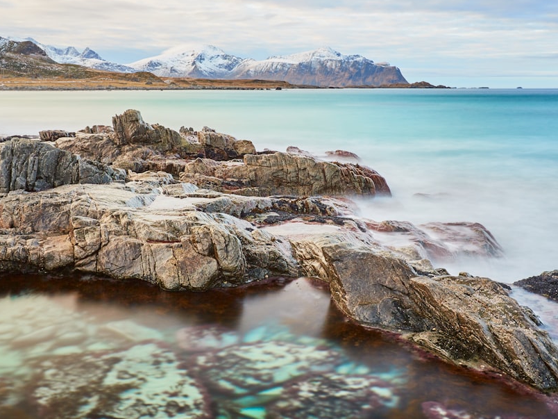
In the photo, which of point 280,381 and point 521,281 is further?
point 521,281

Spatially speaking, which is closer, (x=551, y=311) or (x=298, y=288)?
(x=551, y=311)

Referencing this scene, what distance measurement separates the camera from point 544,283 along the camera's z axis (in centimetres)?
1210

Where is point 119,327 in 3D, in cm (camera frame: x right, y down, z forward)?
(-353, 261, 1038)

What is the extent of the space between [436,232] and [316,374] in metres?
10.6

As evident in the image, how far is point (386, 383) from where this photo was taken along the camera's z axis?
8441 mm

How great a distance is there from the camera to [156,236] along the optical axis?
1259 cm

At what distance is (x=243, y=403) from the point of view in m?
7.92

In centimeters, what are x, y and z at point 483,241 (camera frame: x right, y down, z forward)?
(714, 111, 1653)

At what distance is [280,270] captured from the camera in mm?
13211

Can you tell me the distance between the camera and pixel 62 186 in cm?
1632

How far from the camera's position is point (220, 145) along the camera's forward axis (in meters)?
29.3

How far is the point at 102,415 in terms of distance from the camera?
7.50 m

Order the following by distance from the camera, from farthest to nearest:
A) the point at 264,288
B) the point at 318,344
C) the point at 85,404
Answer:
the point at 264,288, the point at 318,344, the point at 85,404

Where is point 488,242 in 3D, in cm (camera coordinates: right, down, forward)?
(737, 117, 1662)

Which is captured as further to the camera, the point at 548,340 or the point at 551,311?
the point at 551,311

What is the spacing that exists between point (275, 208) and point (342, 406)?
1052cm

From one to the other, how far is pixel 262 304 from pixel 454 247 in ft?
25.8

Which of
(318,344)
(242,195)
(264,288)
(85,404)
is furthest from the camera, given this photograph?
(242,195)

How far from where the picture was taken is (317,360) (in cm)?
918

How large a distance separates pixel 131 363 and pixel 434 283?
6.36 metres

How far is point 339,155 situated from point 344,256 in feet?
77.9

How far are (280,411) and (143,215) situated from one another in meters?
7.56
